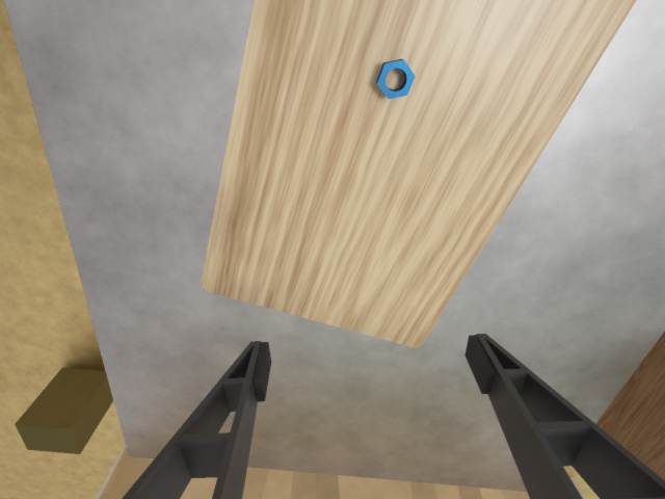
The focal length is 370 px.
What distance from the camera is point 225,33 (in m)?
0.288

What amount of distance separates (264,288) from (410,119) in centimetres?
22.8

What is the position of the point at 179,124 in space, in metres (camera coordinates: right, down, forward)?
(-0.133, -0.108, 0.323)

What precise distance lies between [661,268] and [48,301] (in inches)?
76.59

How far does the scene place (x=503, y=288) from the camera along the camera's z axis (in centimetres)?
40.1

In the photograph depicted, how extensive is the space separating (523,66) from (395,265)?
20.6 centimetres

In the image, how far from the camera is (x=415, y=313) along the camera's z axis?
42.1 centimetres

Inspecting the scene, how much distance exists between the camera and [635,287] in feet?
1.302

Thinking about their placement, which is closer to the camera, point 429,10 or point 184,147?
point 429,10

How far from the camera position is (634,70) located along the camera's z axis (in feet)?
0.965

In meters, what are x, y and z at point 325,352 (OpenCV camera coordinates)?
(-0.008, 0.126, 0.455)

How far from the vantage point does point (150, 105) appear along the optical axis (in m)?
0.316

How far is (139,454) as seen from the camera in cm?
57.2

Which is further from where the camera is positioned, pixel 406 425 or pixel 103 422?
pixel 103 422

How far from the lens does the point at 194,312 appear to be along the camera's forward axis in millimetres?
428

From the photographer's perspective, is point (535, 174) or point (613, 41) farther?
point (535, 174)

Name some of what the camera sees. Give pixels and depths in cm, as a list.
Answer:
- nut (406,81): 28.9 cm

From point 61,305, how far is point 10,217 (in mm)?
407
